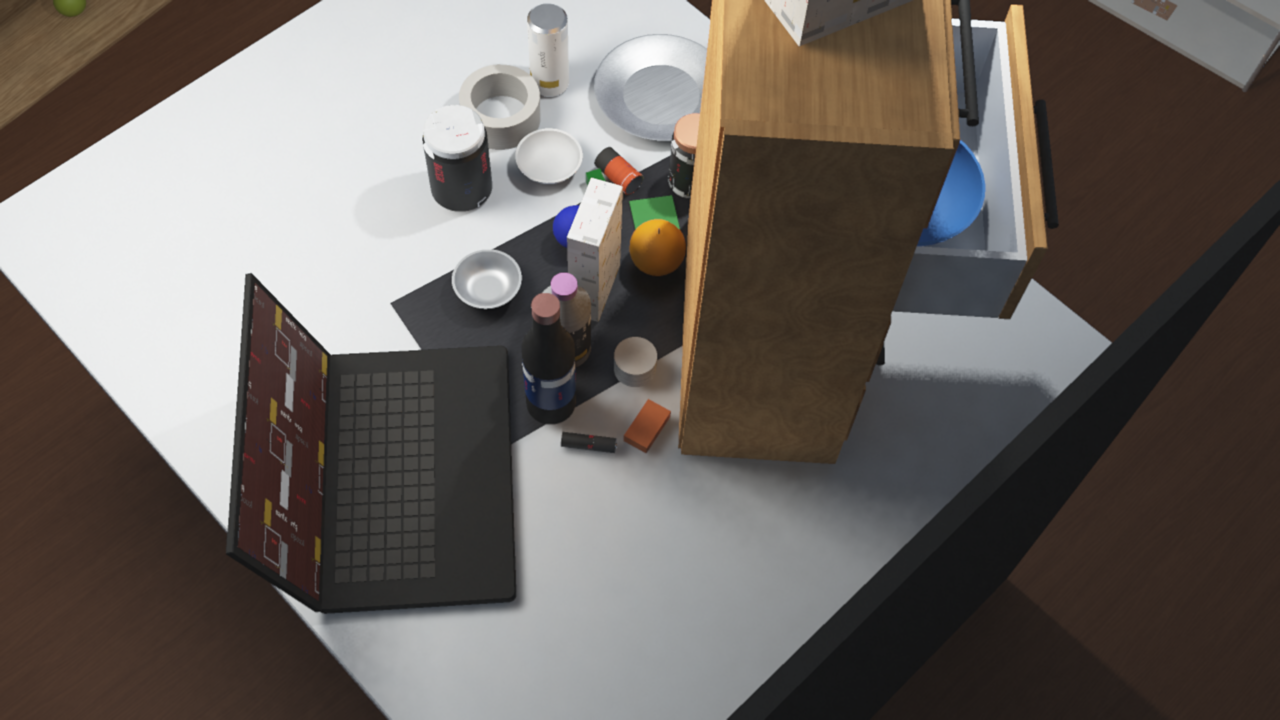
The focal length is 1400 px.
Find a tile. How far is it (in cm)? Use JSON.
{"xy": [653, 210], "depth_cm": 182.7}
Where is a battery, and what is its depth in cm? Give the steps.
Position in the image: (618, 170)
Edges: (599, 153), (637, 187)
Apparent size = sqrt((637 - 599)^2 + (187 - 153)^2) = 51 px
Real size ≈ 6.9 cm
Distance from the camera = focal length * real size / apparent size = 1400 * 6.9 / 51 = 189.4 cm
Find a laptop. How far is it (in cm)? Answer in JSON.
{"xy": [370, 469], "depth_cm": 163.0}
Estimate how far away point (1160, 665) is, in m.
2.332
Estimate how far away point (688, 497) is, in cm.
164.1
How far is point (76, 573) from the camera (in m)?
2.350
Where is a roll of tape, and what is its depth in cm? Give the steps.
Position in the image: (506, 86)
Edges: (480, 68), (526, 135)
Apparent size = sqrt((526 - 480)^2 + (135 - 68)^2) = 81 px
Real size ≈ 11.4 cm
Distance from the camera = focal length * real size / apparent size = 1400 * 11.4 / 81 = 197.0 cm
